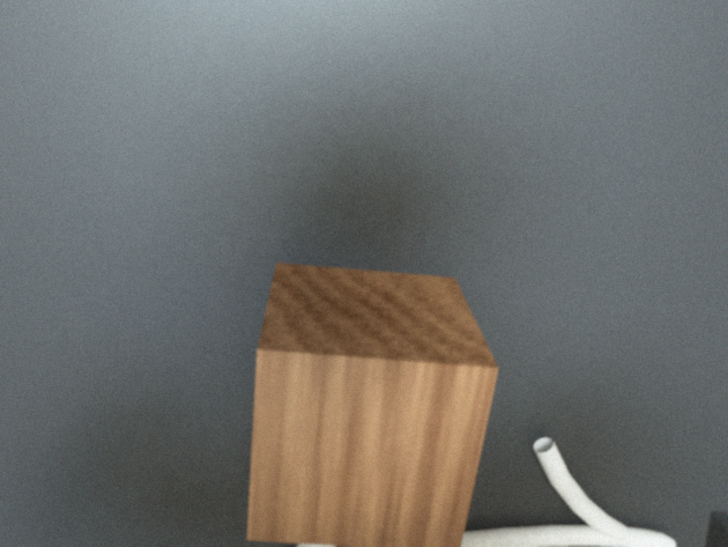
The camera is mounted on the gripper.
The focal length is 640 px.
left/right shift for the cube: right 4 mm
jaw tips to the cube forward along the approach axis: 32 mm
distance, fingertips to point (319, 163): 85 mm
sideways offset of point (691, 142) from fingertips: right 79 mm
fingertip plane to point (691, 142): 73 mm
